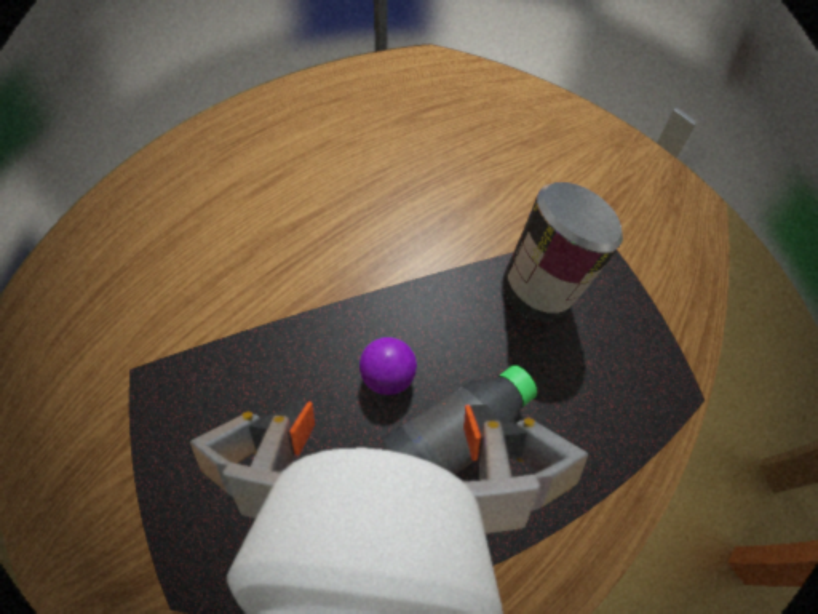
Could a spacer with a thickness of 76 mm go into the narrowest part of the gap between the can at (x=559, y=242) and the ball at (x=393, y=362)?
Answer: Yes
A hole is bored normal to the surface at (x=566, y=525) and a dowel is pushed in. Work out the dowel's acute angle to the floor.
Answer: 86 degrees
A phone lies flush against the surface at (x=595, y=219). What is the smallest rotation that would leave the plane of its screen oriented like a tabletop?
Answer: 0 degrees
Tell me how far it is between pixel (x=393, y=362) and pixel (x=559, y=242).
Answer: 139 mm
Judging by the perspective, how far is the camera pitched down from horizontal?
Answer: 60 degrees
